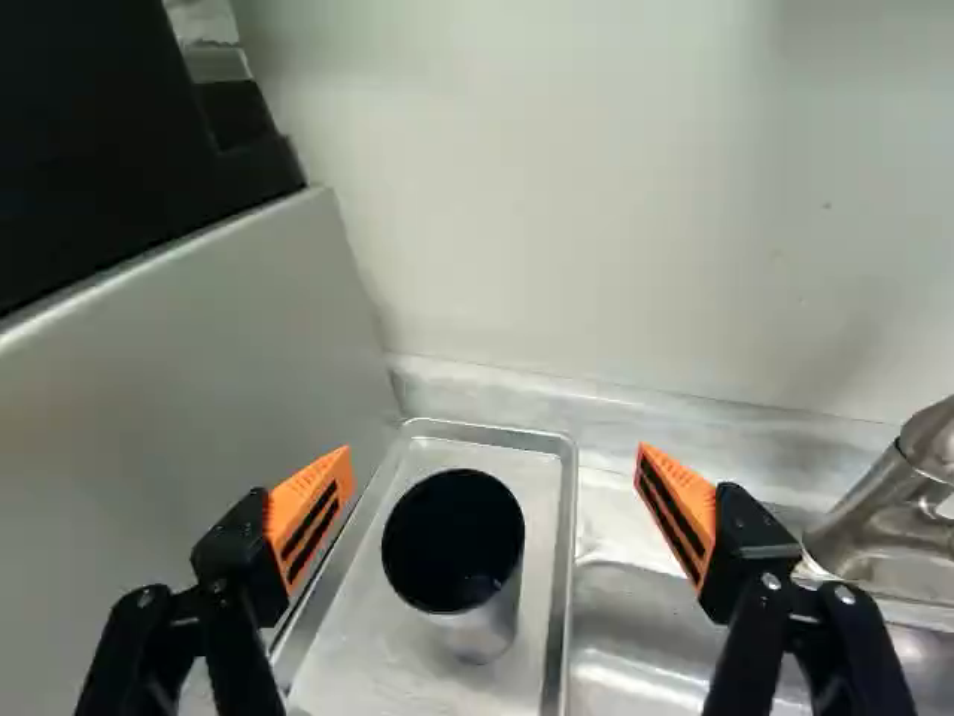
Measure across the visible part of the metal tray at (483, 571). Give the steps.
Real size ≈ 23.6 cm
Edges: (325, 564), (569, 576)
Apparent size = √((569 - 325)² + (576 - 564)²) = 244 px
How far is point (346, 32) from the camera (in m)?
0.274
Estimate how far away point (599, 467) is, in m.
0.446
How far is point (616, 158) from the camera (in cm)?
28.1
